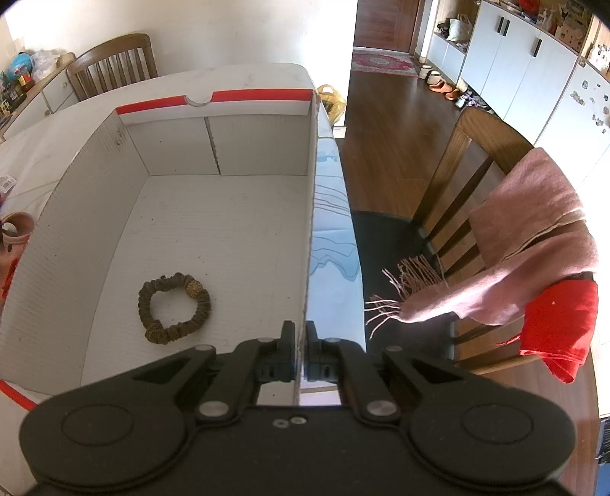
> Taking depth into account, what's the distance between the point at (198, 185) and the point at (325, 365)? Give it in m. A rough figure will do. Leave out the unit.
0.27
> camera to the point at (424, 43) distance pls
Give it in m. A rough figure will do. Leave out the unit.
2.01
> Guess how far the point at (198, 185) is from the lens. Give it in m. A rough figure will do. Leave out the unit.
0.30
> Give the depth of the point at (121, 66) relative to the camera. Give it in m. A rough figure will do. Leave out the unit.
0.84
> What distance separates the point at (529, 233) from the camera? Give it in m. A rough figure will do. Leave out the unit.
0.32
